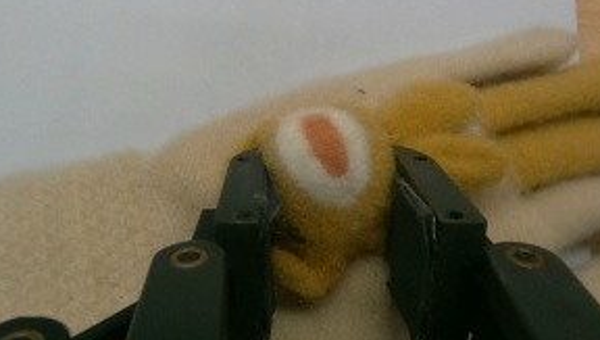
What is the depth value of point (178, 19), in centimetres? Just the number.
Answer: 15.5
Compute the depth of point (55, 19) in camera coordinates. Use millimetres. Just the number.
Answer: 153
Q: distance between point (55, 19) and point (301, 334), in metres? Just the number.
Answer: 0.138
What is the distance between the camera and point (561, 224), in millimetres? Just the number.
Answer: 104
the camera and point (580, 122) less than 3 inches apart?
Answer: no
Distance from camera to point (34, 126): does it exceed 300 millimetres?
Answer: no
